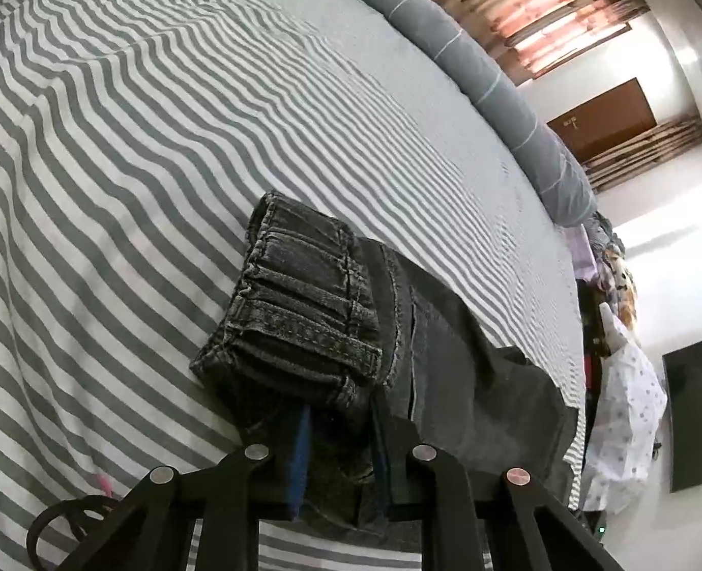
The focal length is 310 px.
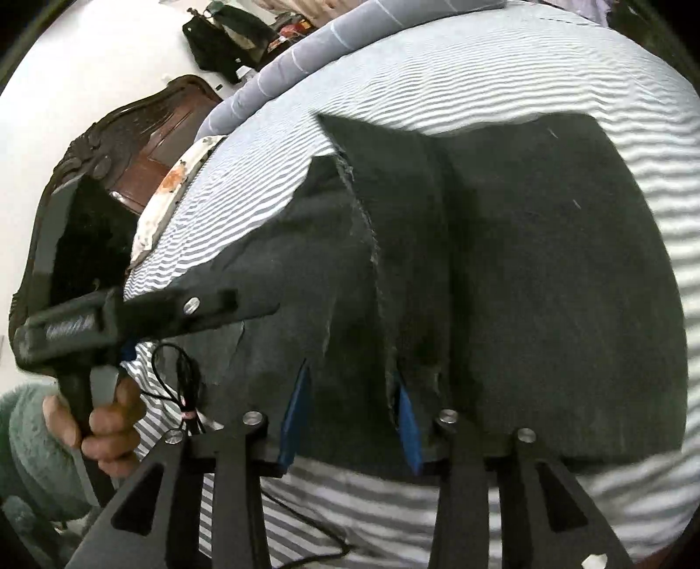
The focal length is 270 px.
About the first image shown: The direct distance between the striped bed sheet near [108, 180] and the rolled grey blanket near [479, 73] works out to 94.5 cm.
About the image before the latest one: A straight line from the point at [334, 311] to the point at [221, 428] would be 8.3 cm long.
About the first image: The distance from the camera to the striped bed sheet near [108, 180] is 12.2 cm.
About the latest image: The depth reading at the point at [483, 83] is 20.2 cm.
